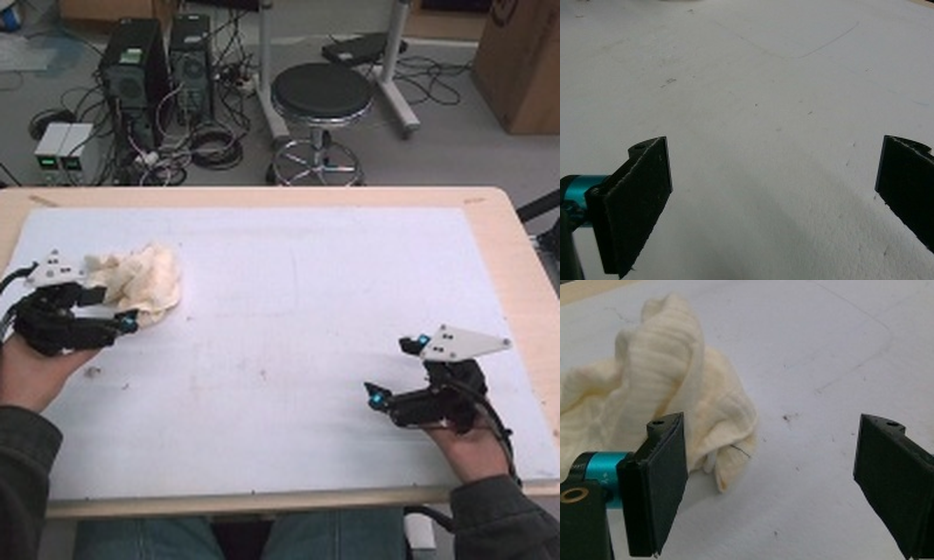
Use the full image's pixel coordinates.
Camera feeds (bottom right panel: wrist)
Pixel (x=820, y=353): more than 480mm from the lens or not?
Nope

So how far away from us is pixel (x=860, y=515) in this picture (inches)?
7.6in

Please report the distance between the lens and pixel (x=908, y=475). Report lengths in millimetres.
78mm

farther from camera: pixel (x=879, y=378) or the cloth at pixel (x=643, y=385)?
Pixel (x=879, y=378)

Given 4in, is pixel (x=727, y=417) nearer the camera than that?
Nope

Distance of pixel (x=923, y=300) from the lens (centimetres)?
34.9cm

